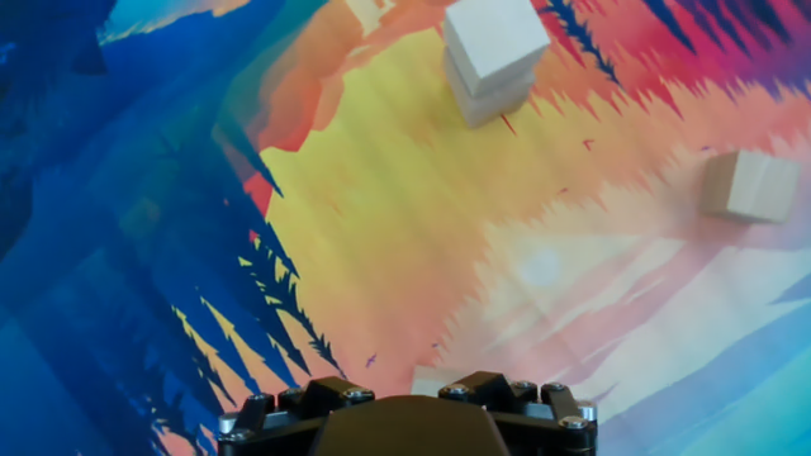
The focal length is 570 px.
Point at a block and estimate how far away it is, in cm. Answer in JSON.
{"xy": [750, 179], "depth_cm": 27.3}
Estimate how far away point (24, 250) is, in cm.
30.8
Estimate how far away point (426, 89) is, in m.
0.30
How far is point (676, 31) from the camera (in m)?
0.30
